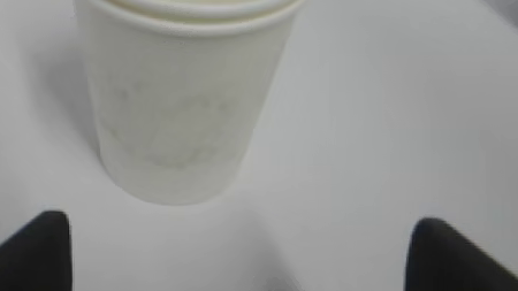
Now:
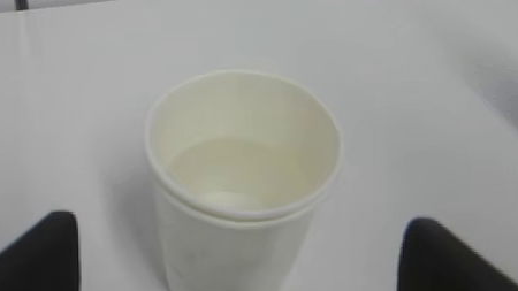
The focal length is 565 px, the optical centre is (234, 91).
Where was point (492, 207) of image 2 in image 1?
[482, 87]
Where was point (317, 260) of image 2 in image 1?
[285, 136]
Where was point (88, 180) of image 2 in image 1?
[3, 50]
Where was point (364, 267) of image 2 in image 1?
[340, 143]
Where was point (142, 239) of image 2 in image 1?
[70, 112]
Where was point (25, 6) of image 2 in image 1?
out of view
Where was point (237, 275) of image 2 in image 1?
[186, 118]
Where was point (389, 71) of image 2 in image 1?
out of view
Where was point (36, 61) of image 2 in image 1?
out of view
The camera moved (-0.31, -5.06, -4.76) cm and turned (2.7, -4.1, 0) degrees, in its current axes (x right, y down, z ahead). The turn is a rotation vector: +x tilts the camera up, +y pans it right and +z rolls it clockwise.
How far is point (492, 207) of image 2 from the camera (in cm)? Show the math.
Same point in image 1: (482, 87)
Lens distortion: small
Corrected for the turn = (482, 87) rotated by (-2.7, 4.1, 0) degrees = (532, 114)
Parallax in y = 114 − 207 = -93 px
Pixels from centre = 114 − 91 = 23 px
Depth = (focal length × move down − pixels from centre × move ahead) ÷ parallax = (565 × (-5.06) − 23 × (-4.76)) ÷ (-93) = (-2858.9 − (-109.48)) ÷ (-93) = -2749.42 ÷ (-93) = 29.6 cm
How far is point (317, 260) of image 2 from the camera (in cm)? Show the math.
Same point in image 1: (285, 136)
Lens distortion: small
Corrected for the turn = (285, 136) rotated by (-2.7, 4.1, 0) degrees = (326, 163)
Parallax in y = 163 − 260 = -97 px
Pixels from centre = 163 − 91 = 72 px
Depth = (focal length × move down − pixels from centre × move ahead) ÷ parallax = (565 × (-5.06) − 72 × (-4.76)) ÷ (-97) = (-2858.9 − (-342.72)) ÷ (-97) = -2516.18 ÷ (-97) = 25.9 cm
